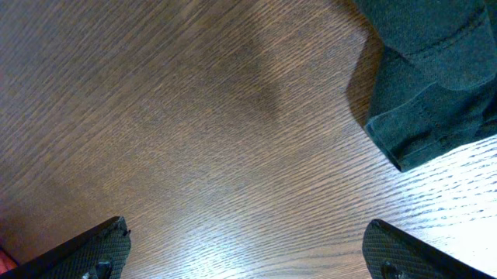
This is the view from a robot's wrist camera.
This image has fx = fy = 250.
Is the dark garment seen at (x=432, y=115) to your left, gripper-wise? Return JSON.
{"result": false}

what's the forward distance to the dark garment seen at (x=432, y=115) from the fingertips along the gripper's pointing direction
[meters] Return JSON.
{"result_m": 0.046}

